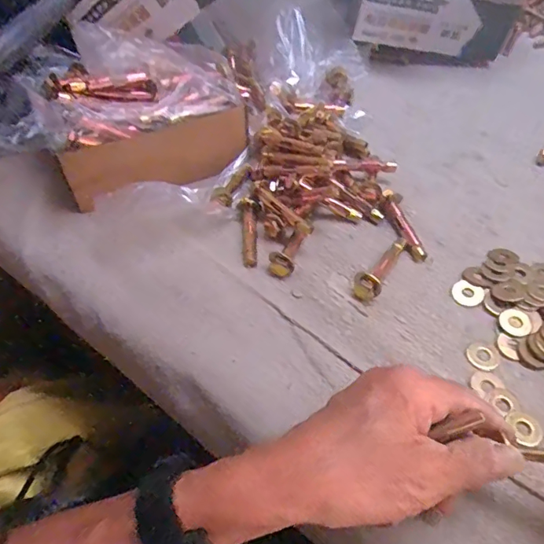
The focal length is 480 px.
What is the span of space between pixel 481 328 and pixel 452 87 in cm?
30.5

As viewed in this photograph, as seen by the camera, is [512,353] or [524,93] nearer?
[512,353]

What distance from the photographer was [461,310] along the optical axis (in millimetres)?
333

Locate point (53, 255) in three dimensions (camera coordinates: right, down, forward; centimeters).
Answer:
(-17.5, -1.3, 38.0)

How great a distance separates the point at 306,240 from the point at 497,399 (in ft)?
0.559

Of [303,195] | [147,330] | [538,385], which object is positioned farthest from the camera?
[303,195]

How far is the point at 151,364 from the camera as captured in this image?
12.77 inches

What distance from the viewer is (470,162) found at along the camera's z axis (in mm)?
432

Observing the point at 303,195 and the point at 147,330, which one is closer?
the point at 147,330

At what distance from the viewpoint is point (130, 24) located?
412 millimetres

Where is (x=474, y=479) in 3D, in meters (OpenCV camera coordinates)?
(0.092, 0.094, 0.216)

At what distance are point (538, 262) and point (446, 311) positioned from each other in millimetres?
87

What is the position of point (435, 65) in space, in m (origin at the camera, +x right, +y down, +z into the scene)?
(0.183, -0.231, 0.534)

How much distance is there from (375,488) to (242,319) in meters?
0.148

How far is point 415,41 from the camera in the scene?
0.516 m

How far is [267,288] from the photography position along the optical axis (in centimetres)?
34.3

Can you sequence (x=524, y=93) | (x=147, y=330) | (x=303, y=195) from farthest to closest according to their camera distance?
(x=524, y=93) → (x=303, y=195) → (x=147, y=330)

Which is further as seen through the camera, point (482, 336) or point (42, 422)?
point (42, 422)

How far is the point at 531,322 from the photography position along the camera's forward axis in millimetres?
316

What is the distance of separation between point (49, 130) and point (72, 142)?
0.020 metres

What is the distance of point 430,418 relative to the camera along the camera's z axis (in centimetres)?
21.8

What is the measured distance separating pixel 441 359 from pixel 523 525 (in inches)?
3.89

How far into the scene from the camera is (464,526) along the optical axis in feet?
0.811
